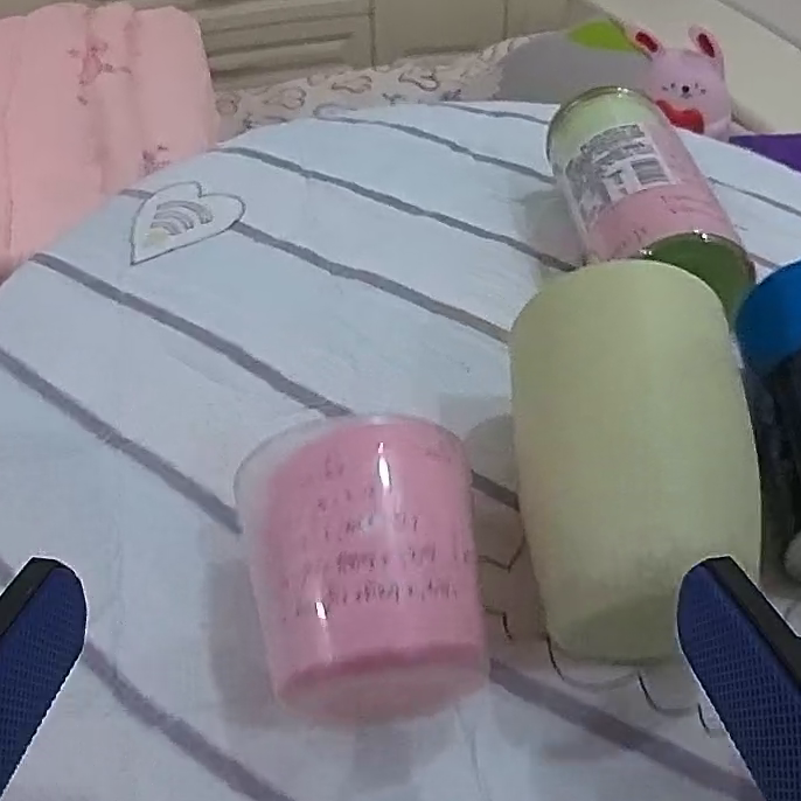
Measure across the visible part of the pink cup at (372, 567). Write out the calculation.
True span ≈ 5.8 cm
Endpoints: (252, 586), (476, 552)
Span in the image = sqrt((476 - 252)^2 + (586 - 552)^2) = 227 px
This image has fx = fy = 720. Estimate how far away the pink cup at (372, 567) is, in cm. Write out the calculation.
Distance = focal length * true span / span in the image = 720 * 5.8 / 227 = 18.4 cm
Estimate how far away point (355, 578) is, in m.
0.166
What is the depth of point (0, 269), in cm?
67.5
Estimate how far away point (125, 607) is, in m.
0.213
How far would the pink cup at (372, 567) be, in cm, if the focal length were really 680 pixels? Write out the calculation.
Distance = focal length * true span / span in the image = 680 * 5.8 / 227 = 17.4 cm
